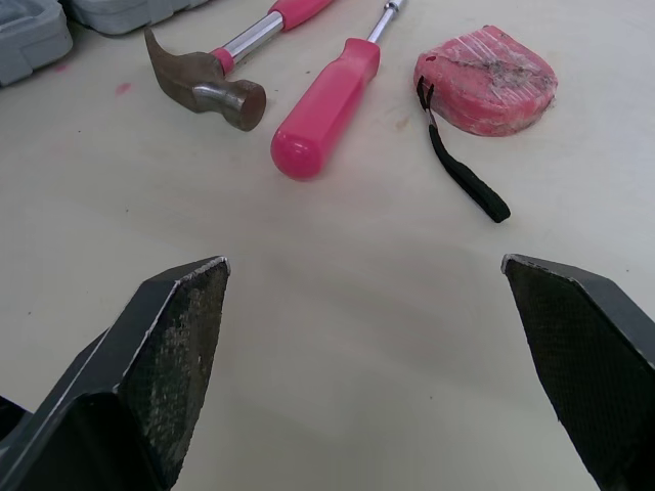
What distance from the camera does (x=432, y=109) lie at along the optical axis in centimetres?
19.2

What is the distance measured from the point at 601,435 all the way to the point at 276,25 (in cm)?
22.1

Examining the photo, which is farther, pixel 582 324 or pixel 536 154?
pixel 536 154

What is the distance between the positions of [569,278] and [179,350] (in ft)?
0.239

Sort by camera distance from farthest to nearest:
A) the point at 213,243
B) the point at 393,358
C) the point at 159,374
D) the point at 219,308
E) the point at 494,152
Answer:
the point at 494,152
the point at 213,243
the point at 393,358
the point at 219,308
the point at 159,374

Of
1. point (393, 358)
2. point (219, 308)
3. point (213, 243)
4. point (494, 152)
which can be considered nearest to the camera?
point (219, 308)

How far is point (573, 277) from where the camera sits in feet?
0.249

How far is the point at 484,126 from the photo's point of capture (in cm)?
18.2

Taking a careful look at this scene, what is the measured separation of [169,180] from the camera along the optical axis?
0.159m

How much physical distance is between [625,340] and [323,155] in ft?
0.387

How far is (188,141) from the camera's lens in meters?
0.172

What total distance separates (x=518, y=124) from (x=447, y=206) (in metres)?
0.063

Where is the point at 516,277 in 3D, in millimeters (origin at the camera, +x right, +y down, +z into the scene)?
(45, 8, 97)

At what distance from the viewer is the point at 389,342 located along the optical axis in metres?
0.122

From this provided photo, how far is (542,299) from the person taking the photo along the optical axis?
0.277 ft

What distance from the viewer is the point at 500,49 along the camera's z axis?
0.199m

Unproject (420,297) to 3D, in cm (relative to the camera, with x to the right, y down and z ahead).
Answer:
(2.9, 1.7, 13.2)

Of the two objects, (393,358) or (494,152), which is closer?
(393,358)

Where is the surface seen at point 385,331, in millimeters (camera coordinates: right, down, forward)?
(17, 26, 124)

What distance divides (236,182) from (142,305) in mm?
100

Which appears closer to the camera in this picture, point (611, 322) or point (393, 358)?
point (611, 322)

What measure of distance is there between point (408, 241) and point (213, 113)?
108mm

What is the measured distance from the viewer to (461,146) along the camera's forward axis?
0.180m
